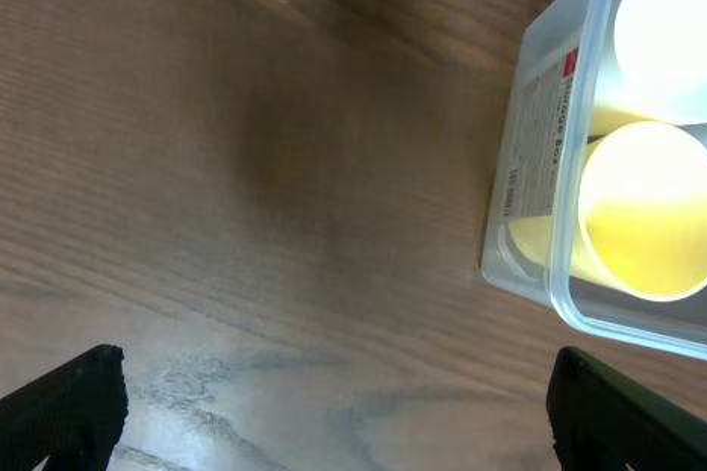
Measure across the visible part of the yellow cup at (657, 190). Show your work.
Physical size ≈ 7.6 cm
Edge pixels: (646, 298), (665, 125)
Size in the image = √((665 - 646)² + (298 - 125)²) = 174 px
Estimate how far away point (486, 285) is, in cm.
29.0
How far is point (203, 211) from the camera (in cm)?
27.2
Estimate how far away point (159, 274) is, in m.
0.267
